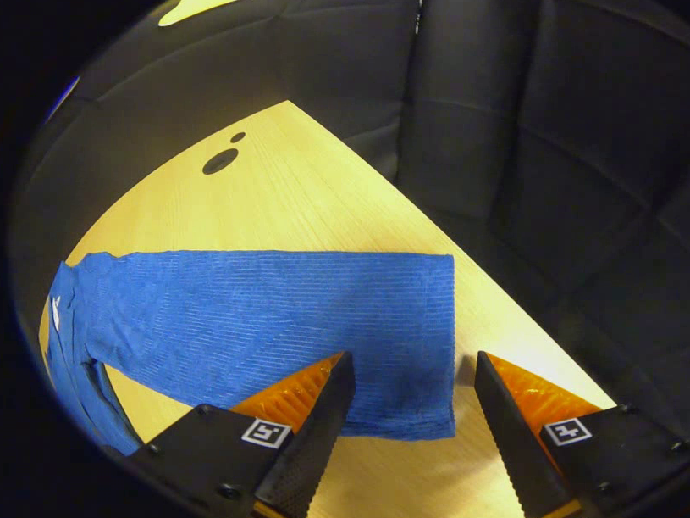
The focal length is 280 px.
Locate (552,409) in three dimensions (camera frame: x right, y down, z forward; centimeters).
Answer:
(7.0, 6.4, 6.2)

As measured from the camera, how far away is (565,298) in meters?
0.505

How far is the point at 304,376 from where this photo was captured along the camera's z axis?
0.116m

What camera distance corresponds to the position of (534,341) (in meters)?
0.126

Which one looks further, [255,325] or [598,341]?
[598,341]

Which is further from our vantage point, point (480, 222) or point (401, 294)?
point (480, 222)

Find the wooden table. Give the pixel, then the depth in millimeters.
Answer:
(307, 192), 243 millimeters

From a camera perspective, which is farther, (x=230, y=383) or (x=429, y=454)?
(x=230, y=383)

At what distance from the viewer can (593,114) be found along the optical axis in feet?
0.746

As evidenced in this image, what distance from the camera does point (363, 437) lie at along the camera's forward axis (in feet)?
0.397

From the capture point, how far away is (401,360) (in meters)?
0.140

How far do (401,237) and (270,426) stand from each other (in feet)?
0.520

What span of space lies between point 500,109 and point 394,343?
0.539 m

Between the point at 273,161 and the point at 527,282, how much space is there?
687 mm

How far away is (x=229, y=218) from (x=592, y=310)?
745 mm

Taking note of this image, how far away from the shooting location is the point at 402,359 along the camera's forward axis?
14.0cm

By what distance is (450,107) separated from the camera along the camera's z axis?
0.472 m

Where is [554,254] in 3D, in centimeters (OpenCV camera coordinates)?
(47.0, -1.2, 48.5)
